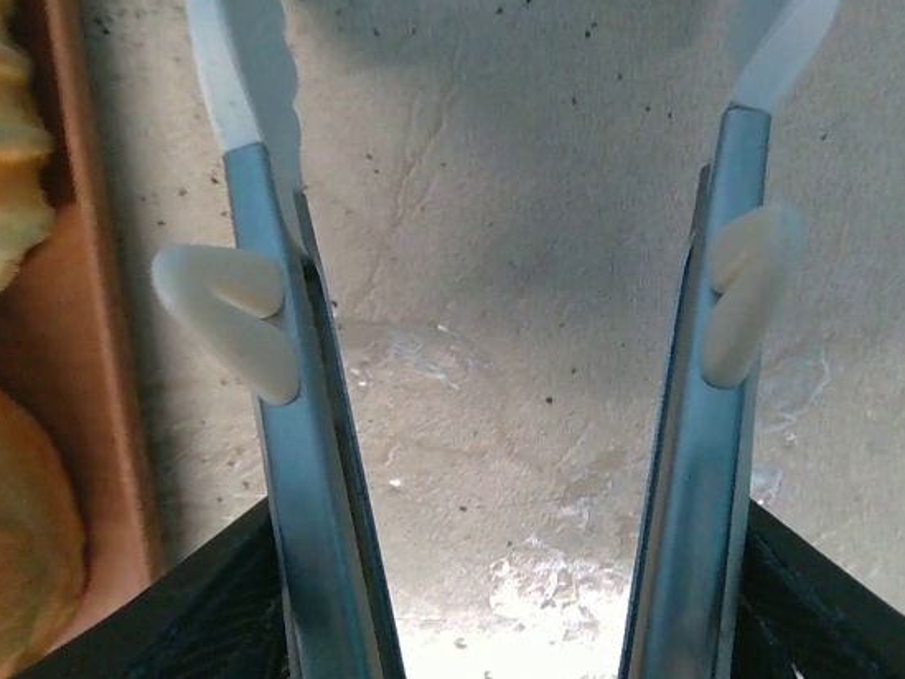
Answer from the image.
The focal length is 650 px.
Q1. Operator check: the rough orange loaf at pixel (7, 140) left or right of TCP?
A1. Left, I think.

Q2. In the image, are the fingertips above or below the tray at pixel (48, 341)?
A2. The fingertips appear below the tray at pixel (48, 341) in the image.

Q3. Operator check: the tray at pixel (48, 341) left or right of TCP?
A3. Left, I think.

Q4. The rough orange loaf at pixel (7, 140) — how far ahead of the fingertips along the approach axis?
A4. Looks like 4.9cm.

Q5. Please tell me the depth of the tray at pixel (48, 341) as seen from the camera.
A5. The camera is 14.1cm from the tray at pixel (48, 341).

